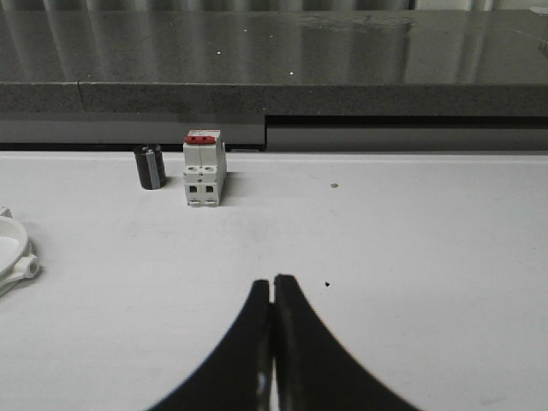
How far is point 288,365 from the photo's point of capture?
0.077 m

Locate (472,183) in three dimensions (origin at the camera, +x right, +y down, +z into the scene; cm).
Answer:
(23.3, -1.4, 49.2)

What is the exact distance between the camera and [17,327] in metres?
0.321

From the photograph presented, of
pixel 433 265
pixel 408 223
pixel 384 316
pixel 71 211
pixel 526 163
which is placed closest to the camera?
pixel 384 316

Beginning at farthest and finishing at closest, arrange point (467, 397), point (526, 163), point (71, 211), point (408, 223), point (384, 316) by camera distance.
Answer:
1. point (526, 163)
2. point (71, 211)
3. point (408, 223)
4. point (384, 316)
5. point (467, 397)

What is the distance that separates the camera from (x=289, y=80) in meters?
0.526

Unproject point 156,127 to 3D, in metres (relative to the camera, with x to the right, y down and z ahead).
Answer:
(-0.153, -0.091, 0.563)

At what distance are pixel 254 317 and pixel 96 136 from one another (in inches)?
21.97

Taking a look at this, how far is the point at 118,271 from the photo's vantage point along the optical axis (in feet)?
1.225

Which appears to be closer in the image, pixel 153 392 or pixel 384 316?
pixel 153 392

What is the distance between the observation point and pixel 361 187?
0.487 metres

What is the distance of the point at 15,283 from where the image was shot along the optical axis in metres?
0.360

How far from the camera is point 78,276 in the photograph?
0.368m

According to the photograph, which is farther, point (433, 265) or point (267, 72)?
point (267, 72)

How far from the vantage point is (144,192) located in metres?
0.486

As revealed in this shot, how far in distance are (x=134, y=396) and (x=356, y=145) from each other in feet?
1.339

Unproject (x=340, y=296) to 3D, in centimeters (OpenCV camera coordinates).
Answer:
(5.6, 8.2, 34.1)

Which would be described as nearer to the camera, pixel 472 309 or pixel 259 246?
pixel 472 309

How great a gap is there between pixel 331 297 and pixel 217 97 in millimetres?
297

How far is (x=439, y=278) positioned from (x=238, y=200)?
0.719 ft

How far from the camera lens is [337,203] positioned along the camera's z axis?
461 mm

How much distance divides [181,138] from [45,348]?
33.0 centimetres

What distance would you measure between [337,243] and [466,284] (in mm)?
113
